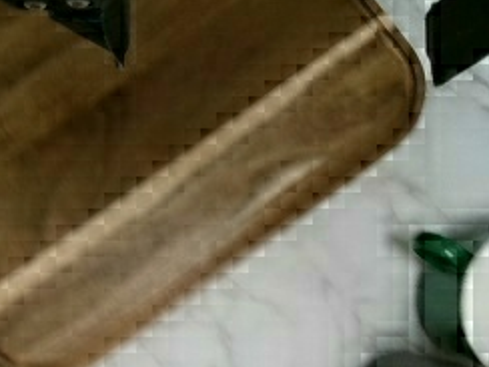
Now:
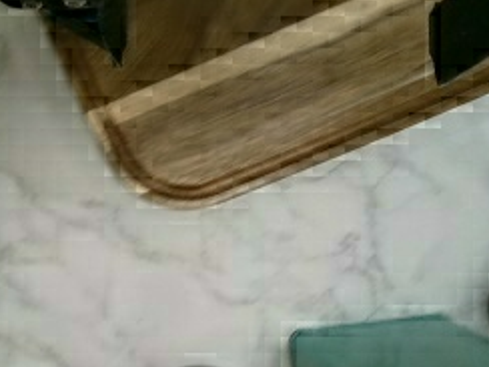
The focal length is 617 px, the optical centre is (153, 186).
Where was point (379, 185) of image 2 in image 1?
[228, 318]
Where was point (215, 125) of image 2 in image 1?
[68, 302]
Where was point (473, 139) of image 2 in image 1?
[298, 260]
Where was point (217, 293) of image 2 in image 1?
out of view
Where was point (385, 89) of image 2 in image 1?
[208, 237]
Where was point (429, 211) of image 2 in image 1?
[278, 332]
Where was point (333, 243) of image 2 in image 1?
out of view
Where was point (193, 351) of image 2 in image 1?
out of view
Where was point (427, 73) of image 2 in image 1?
[240, 215]
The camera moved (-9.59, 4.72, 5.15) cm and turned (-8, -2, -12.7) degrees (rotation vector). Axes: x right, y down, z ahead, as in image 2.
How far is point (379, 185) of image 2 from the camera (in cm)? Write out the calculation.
Same point in image 1: (228, 318)
Lens distortion: small
Without the rotation = (228, 318) rotated by (8, 2, 12.7) degrees = (227, 246)
Parallax in x = 227 - 379 = -152 px
Pixels from centre = 227 - 153 = 74 px
Depth = (focal length * move right - pixels from centre * move ahead) / parallax = (617 * (-9.59) - 74 * 5.15) / (-152) = (-5917.03 - 381.1) / (-152) = -6298.13 / (-152) = 41.4 cm
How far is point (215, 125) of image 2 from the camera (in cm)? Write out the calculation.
Same point in image 1: (68, 302)
Lens distortion: small
Without the rotation = (68, 302) rotated by (8, 2, 12.7) degrees = (77, 196)
Parallax in x = 77 - 215 = -138 px
Pixels from centre = 77 - 153 = -76 px
Depth = (focal length * move right - pixels from centre * move ahead) / parallax = (617 * (-9.59) - (-76) * 5.15) / (-138) = (-5917.03 - (-391.4)) / (-138) = -5525.63 / (-138) = 40.0 cm
